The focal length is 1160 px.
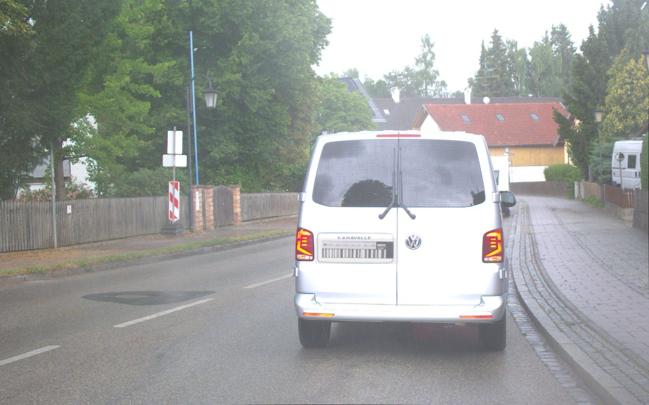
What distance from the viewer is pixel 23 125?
22002mm

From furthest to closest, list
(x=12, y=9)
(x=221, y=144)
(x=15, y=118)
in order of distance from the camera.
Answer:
(x=221, y=144) > (x=15, y=118) > (x=12, y=9)

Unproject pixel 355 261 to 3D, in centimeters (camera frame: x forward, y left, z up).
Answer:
(967, -27, -53)

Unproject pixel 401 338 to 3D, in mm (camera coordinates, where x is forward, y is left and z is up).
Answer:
(9486, -646, -1141)

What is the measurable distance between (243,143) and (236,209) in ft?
7.98

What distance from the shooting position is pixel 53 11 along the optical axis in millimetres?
21553

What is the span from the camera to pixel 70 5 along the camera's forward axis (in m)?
21.7

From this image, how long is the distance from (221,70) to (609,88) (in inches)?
873

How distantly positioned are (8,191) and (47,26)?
3.26 metres

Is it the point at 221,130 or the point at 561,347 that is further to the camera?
the point at 221,130

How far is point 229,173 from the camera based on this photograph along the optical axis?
4046cm

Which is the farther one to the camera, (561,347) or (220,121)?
(220,121)

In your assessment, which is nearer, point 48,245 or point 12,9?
point 12,9

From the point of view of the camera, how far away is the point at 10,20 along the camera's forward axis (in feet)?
63.3

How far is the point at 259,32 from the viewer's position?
4033cm

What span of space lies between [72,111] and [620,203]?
2795 centimetres

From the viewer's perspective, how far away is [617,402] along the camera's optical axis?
766 cm

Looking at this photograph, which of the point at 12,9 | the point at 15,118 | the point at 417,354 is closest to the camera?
the point at 417,354

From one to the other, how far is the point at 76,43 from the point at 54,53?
529 mm

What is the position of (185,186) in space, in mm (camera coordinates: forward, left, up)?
(31969, 3775, 327)

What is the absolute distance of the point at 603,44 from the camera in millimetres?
55407

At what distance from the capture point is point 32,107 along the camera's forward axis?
896 inches

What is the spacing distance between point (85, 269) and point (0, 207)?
3.92 m
